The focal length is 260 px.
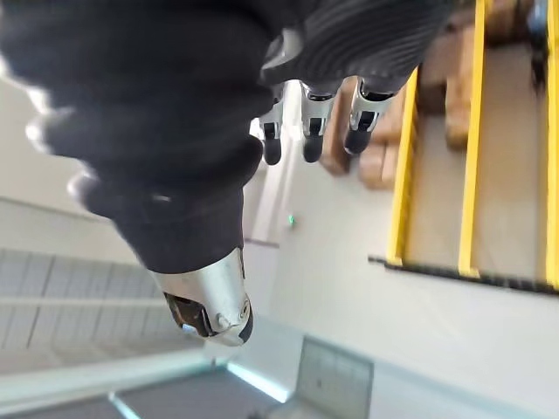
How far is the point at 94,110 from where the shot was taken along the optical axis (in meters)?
0.046

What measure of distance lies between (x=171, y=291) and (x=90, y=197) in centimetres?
4.5

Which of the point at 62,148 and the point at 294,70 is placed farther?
the point at 294,70

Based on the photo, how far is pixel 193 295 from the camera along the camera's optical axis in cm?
9.3

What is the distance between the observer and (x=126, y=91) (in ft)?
0.145

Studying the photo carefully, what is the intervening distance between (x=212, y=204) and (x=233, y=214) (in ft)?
0.033

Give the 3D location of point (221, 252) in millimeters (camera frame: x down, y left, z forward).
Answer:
(11, 16, 83)

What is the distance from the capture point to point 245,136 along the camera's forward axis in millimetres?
60

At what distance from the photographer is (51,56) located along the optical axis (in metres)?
0.040

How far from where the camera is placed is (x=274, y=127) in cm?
15.0

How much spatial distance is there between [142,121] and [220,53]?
0.018 metres

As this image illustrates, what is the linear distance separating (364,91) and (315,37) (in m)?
0.107

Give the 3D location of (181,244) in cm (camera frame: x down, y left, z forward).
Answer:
(0.7, 2.5, 7.4)

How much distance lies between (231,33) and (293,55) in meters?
0.033

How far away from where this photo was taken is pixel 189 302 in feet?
0.315

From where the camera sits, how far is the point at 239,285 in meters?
0.105

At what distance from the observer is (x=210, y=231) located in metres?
0.074

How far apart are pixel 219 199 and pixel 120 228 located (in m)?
0.028

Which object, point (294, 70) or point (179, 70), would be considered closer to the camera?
point (179, 70)

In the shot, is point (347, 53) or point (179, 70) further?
point (347, 53)

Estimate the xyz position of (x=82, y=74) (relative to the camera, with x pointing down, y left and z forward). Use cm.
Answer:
(-2.3, 3.0, 4.2)
